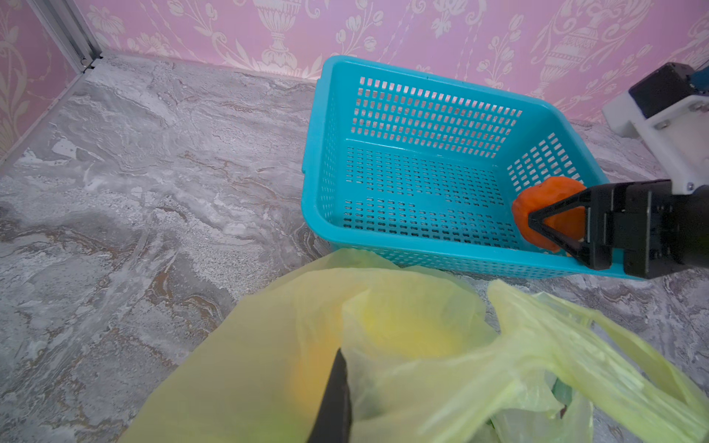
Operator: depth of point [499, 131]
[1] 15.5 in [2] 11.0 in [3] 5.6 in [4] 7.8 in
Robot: [1]
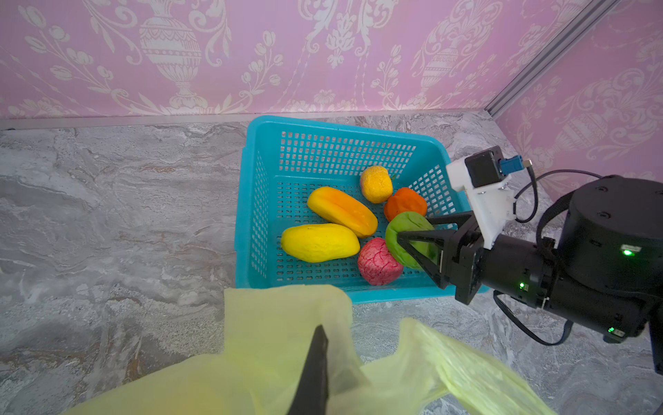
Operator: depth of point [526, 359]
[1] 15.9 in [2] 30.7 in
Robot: [1]
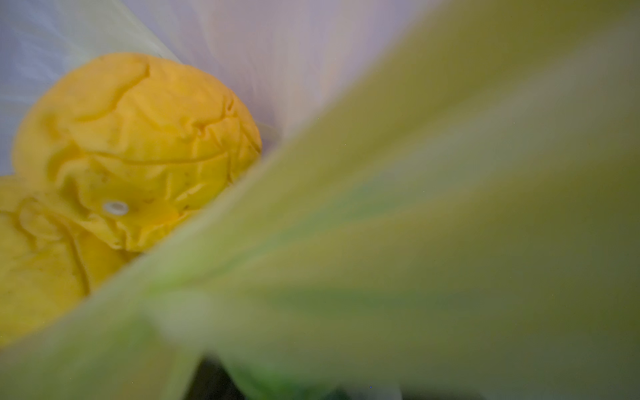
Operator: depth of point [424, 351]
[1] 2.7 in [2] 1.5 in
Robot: [1]
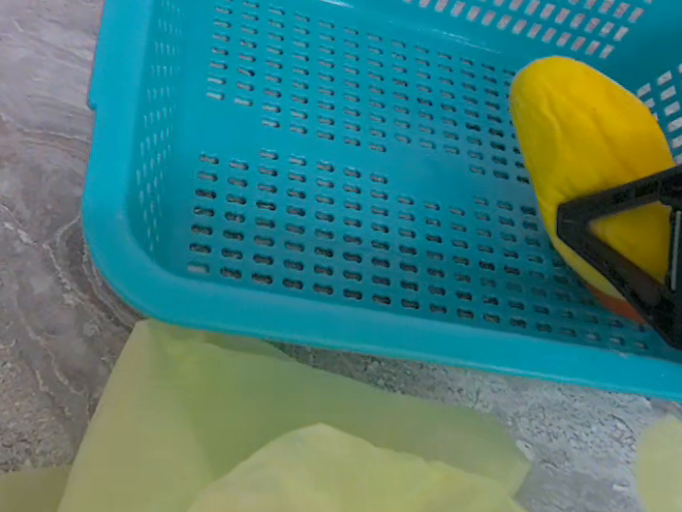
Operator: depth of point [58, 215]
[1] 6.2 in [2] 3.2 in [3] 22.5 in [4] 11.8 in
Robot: [4]
